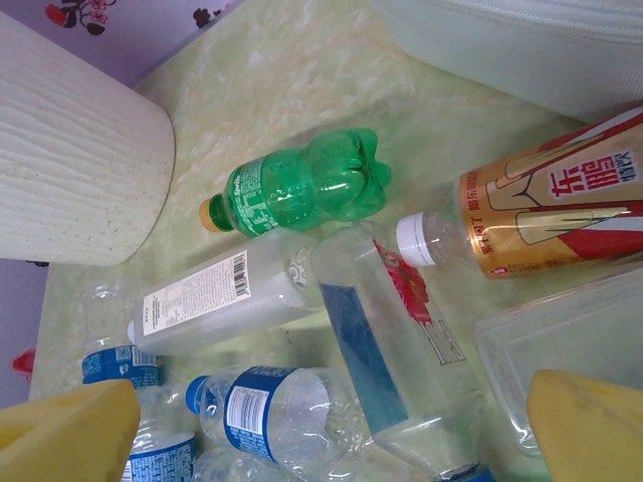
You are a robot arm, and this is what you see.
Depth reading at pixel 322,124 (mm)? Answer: 326 millimetres
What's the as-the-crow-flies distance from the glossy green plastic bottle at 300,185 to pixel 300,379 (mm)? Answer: 119 millimetres
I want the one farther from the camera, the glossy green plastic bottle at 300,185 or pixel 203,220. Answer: pixel 203,220
